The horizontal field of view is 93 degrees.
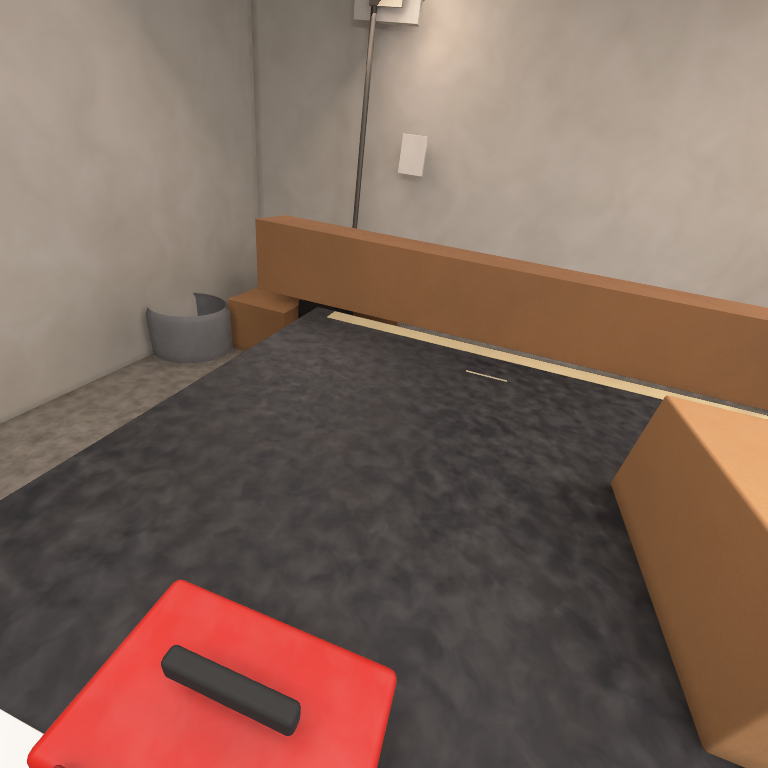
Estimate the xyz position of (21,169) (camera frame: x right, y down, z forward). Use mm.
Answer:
(-1767, -1046, 1768)

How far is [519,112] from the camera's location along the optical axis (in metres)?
2.649

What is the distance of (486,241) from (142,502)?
310.8 cm

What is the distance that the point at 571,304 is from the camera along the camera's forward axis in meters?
1.451

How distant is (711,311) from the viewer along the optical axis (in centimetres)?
132.6

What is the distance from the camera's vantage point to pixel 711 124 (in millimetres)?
2392

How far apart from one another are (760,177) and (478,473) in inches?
126.26

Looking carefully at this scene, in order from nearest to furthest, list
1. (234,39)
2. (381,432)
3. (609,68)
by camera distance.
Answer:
1. (381,432)
2. (609,68)
3. (234,39)

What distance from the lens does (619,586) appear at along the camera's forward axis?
67.2 cm

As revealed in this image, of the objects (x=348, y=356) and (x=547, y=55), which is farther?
(x=547, y=55)

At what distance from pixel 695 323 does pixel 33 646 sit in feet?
6.357

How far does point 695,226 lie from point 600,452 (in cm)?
268.5

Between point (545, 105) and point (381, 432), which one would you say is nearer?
point (381, 432)

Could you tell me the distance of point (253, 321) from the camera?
288.1cm

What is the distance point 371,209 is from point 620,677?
3400 millimetres

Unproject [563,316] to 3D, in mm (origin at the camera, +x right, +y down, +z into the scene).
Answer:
(733, -276, 1480)

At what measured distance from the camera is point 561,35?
2407 mm

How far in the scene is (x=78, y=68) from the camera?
6.166ft

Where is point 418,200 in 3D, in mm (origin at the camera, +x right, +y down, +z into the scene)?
(296, -1572, 3106)

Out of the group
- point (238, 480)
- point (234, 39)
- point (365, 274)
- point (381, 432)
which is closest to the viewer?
point (238, 480)

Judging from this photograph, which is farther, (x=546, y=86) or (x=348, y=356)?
(x=546, y=86)

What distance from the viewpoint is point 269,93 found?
10.064ft

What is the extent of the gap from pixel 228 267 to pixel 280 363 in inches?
102.96
